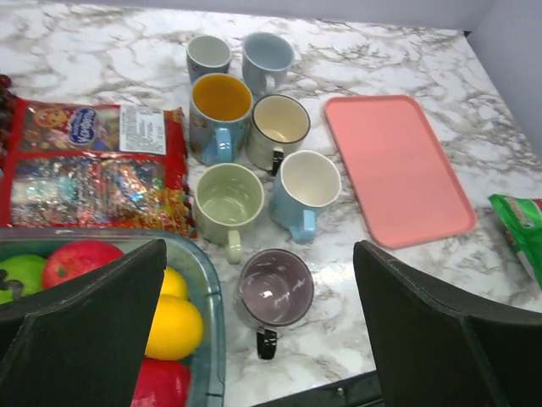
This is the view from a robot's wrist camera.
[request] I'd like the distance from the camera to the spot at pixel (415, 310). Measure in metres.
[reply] 0.087 m
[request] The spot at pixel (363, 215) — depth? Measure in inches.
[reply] 21.7 in
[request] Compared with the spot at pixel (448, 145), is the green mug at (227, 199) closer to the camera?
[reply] yes
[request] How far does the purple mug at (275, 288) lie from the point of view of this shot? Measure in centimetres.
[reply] 46.4 cm
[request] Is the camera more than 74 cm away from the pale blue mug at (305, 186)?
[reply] no
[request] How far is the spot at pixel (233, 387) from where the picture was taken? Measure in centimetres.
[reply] 40.4 cm
